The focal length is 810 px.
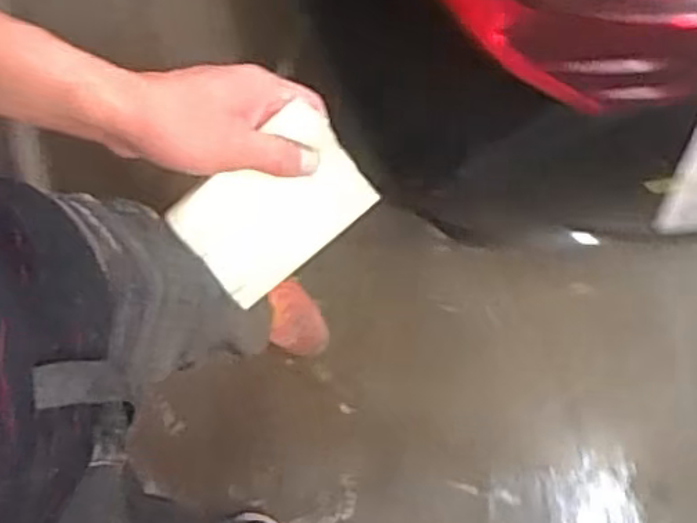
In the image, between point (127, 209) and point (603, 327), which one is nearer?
point (127, 209)

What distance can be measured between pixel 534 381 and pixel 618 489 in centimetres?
23.9

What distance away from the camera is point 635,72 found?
1.976ft

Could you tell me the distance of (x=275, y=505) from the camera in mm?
1452

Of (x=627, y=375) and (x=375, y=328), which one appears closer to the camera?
(x=627, y=375)

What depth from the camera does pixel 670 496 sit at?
1397 millimetres

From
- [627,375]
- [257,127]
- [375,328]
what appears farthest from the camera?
[375,328]

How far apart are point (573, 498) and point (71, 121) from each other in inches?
46.67

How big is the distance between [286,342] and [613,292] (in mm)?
596

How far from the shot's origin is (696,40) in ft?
1.91

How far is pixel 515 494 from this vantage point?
1427mm

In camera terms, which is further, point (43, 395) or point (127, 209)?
point (127, 209)

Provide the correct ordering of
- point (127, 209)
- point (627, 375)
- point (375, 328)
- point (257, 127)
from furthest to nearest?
point (375, 328) > point (627, 375) > point (127, 209) > point (257, 127)

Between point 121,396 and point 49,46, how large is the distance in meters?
0.26

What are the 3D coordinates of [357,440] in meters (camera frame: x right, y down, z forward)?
(0.017, 0.327, 1.478)

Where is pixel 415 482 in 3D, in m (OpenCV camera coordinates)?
(0.121, 0.398, 1.453)

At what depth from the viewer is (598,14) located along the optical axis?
0.57 meters

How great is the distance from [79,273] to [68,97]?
0.621 ft

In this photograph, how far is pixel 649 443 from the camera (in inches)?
55.01

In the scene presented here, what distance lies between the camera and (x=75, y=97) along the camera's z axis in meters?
0.47

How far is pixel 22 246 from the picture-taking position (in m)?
0.58

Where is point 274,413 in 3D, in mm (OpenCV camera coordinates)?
(-135, 279, 1508)

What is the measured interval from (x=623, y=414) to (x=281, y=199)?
1.03 meters
